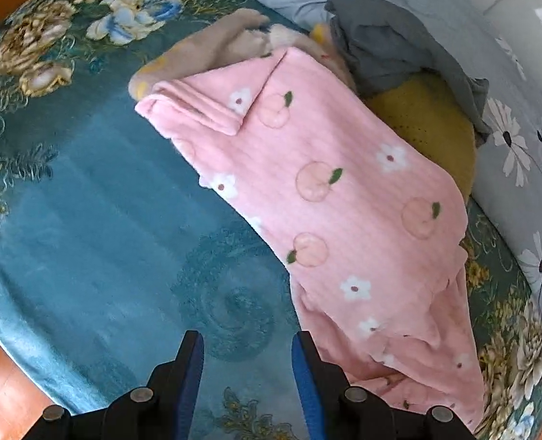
1. What is the distance between the camera and the teal floral blanket near (92, 220)?
[A] 61.6 cm [B] 33.6 cm
B
2. Give me the range from the camera to pixel (248, 144).
[A] 15.2 cm [B] 31.2 cm [C] 64.0 cm
B
3. Find the depth of pixel (383, 102).
[A] 33.1 cm [B] 70.0 cm
A
